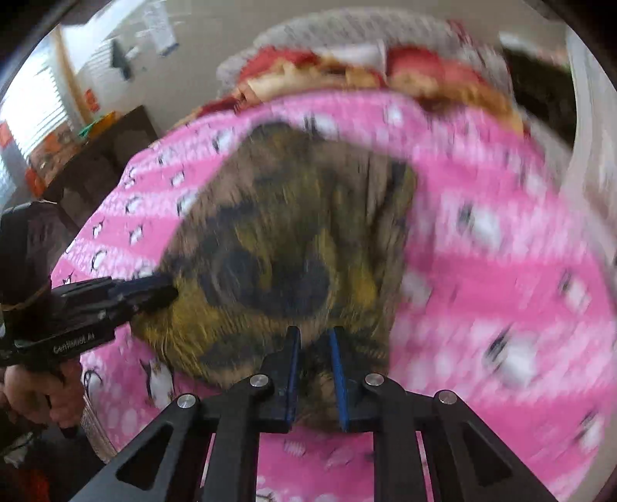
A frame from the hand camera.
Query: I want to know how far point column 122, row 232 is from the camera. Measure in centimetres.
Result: 32.7 centimetres.
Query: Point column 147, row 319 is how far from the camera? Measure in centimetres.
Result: 17.1 centimetres.
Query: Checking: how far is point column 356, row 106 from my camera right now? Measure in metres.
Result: 0.298 metres.
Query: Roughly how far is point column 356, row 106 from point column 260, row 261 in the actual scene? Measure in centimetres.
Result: 31.3 centimetres.
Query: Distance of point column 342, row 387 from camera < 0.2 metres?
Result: Yes.
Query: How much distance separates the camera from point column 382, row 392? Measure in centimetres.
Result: 6.6 centimetres.
